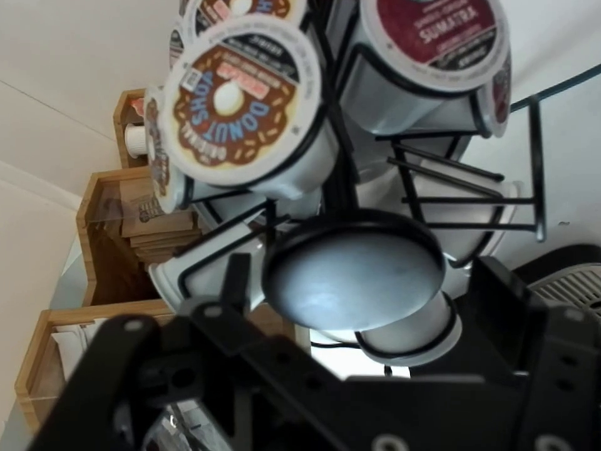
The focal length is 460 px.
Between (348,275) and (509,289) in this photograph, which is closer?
(509,289)

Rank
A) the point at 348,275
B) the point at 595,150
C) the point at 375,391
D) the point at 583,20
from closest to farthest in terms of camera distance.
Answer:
the point at 375,391 < the point at 348,275 < the point at 583,20 < the point at 595,150

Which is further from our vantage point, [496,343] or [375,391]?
[496,343]

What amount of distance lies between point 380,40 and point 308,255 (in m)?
0.07

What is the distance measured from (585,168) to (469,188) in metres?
0.49

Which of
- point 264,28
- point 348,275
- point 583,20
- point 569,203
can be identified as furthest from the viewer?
point 569,203

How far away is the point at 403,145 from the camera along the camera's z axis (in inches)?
8.54

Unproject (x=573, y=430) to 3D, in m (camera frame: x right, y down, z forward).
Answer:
(0.042, 0.032, 0.074)

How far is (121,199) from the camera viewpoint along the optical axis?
15.15 inches

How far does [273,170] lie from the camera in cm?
12.3

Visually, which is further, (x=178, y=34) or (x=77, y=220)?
(x=77, y=220)

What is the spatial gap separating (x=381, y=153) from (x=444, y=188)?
3.2 centimetres

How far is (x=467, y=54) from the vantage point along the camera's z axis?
5.75 inches

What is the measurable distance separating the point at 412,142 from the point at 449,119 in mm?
31

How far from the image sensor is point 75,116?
0.50 m

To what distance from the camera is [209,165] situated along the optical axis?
0.13m

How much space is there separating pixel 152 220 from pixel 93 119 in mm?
197

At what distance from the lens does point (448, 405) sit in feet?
0.29

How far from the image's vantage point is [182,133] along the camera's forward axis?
5.16 inches

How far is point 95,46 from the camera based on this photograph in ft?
1.44

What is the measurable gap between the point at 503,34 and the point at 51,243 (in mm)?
422

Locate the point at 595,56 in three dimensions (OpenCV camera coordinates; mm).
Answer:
(298, -171, 486)

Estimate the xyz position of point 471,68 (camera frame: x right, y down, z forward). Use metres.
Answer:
(0.053, -0.049, 0.146)
